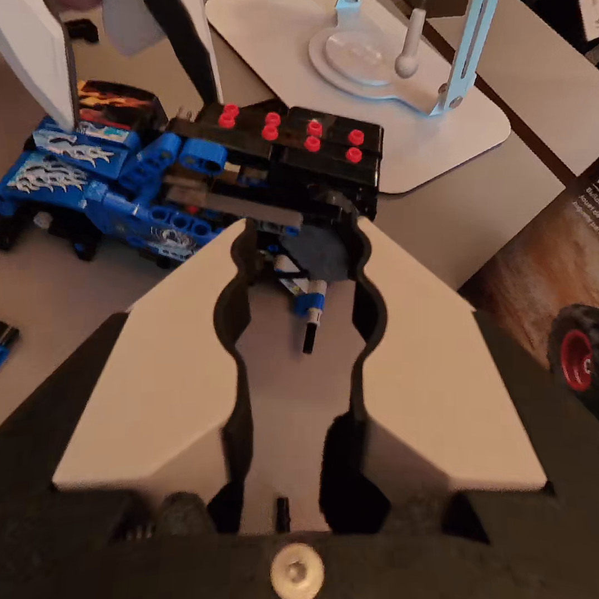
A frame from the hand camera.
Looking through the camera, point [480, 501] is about 0.063 m away.
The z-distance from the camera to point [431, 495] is 0.067 m.
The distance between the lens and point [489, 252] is 0.280 m.
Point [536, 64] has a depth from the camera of 0.408 m.
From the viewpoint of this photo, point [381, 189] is 0.281 m away.
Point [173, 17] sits 0.171 m from the camera.
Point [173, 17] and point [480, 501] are 0.193 m apart.
